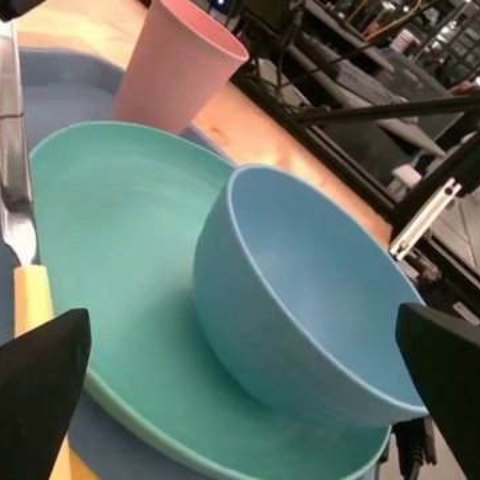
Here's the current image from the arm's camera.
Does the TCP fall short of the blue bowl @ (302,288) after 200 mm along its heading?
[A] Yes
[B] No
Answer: B
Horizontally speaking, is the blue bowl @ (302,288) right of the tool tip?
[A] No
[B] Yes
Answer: B
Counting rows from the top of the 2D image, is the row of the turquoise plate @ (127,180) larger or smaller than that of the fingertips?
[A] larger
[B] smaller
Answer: B
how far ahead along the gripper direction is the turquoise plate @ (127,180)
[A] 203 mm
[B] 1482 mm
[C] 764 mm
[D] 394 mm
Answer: A
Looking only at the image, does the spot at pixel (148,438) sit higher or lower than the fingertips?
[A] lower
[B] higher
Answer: A
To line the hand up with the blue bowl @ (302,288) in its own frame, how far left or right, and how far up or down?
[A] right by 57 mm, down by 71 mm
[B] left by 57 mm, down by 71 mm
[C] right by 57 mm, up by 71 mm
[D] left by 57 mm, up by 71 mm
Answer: A
